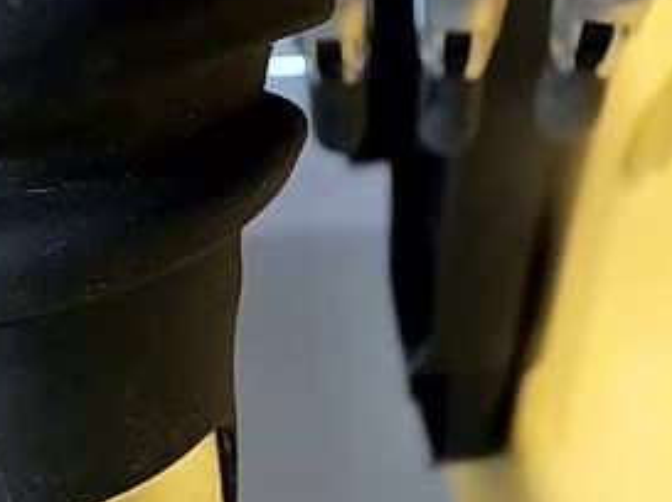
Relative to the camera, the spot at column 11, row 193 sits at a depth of 63 mm.
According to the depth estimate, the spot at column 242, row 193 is 71 mm from the camera.
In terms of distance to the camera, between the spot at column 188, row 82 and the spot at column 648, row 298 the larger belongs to the spot at column 648, row 298.
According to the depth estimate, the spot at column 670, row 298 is 218 mm from the camera.
